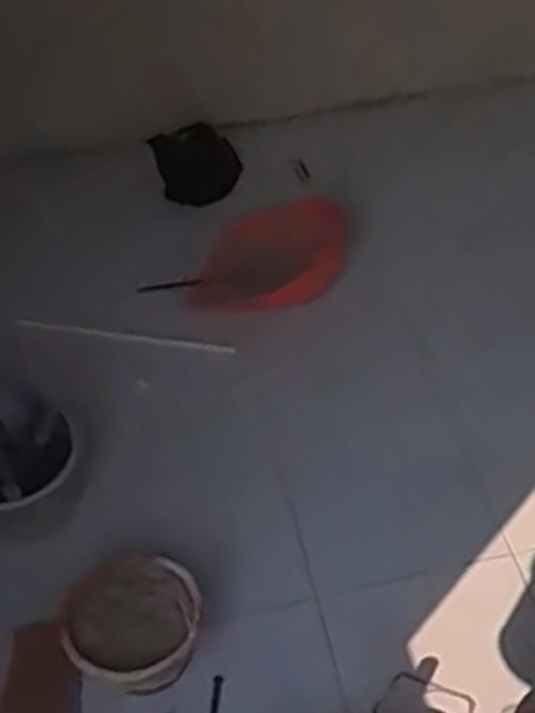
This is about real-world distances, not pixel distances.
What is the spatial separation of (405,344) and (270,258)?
37.6cm

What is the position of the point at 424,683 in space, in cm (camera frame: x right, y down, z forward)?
(27.2, 56.7, 161.8)

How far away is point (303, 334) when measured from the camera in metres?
2.235

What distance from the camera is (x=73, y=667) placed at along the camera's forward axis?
1.549 meters

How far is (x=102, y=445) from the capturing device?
6.997 ft

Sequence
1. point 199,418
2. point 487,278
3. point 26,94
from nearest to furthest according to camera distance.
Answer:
point 26,94, point 199,418, point 487,278

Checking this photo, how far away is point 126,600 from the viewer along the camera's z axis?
1.596 m

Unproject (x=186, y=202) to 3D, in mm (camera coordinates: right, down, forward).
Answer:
(-215, -411, 2651)

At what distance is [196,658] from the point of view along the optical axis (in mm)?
1669

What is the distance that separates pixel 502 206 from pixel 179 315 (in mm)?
908

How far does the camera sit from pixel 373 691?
5.272ft

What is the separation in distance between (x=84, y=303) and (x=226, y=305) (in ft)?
1.065

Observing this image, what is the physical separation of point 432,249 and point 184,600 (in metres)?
1.307

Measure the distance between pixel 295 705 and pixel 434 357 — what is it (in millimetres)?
974

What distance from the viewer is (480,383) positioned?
2.285m

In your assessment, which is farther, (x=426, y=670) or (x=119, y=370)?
(x=119, y=370)

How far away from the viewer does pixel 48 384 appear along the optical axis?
218.2 centimetres

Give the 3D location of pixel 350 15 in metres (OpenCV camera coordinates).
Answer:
(0.177, -0.718, 2.105)

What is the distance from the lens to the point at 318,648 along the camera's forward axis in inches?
66.34

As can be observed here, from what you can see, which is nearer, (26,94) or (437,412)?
(26,94)

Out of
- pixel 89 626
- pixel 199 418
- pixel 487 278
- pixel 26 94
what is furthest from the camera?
pixel 487 278

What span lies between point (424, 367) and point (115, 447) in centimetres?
74.3

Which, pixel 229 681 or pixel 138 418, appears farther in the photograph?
pixel 138 418
